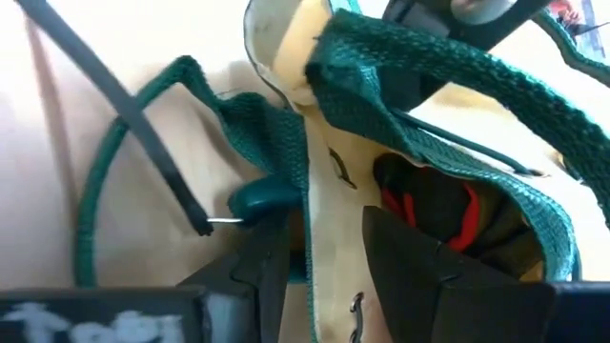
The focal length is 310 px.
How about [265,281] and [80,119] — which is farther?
[80,119]

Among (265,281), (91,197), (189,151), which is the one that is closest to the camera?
(265,281)

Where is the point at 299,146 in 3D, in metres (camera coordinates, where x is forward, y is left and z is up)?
(0.103, 0.001, 0.008)

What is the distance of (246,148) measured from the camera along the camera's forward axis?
0.109 meters

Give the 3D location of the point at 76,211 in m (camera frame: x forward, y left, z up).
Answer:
(0.082, 0.061, -0.011)

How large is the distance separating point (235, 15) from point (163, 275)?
0.112 m

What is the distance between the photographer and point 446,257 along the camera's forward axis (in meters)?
0.068

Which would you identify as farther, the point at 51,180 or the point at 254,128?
the point at 254,128

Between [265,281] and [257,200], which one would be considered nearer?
[265,281]

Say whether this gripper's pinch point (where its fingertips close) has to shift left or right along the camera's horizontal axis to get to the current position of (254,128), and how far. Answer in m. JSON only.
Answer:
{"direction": "left", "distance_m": 0.028}

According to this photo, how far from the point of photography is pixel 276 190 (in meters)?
0.105

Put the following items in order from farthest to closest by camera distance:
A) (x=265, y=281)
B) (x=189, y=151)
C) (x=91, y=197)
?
(x=189, y=151), (x=91, y=197), (x=265, y=281)

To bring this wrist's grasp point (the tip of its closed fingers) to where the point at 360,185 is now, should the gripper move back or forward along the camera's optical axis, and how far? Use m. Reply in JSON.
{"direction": "forward", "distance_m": 0.020}

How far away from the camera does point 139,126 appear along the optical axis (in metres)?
0.097

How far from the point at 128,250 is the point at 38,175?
0.030 meters

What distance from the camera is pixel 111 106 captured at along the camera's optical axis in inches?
3.66

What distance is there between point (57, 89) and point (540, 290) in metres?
0.114

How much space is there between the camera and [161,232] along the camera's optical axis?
97mm

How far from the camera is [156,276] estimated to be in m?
0.093

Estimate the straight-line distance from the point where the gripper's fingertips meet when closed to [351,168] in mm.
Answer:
28

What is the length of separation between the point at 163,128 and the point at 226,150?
0.077ft

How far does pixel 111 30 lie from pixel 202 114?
3.8 cm

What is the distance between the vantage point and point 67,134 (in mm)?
84

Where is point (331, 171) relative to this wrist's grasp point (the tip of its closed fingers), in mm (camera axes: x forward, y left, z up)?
(9, 0, 18)

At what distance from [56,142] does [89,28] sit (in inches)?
1.49

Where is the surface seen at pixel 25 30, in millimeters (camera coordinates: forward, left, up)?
(82, 74, 37)

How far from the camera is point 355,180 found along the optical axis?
128mm
